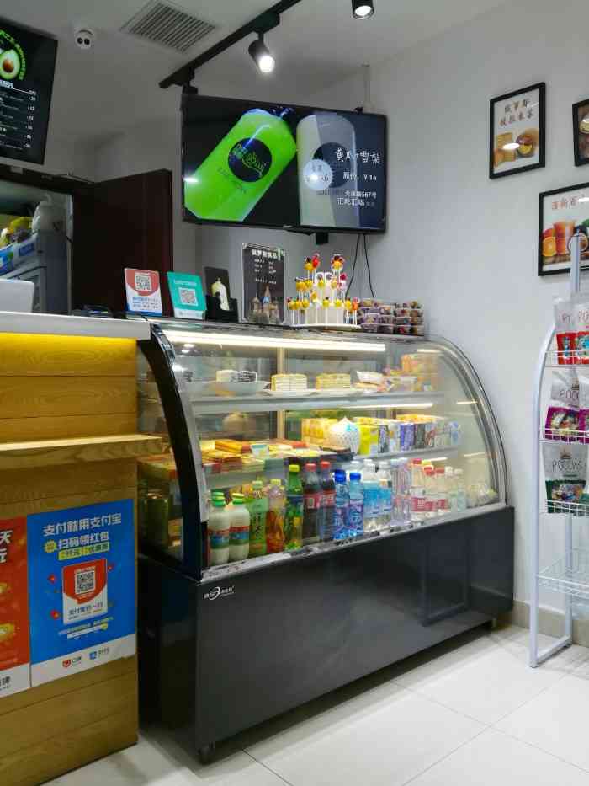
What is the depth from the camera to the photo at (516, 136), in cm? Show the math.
Opposite edges: (517, 90), (517, 174)
Real span across the line of sight ~ 34.8 cm
Span in pixels = 174 - 90 = 84 px
Focal length ~ 590 px
Depth = focal length * real span / span in pixels = 590 * 34.8 / 84 = 244.4 cm
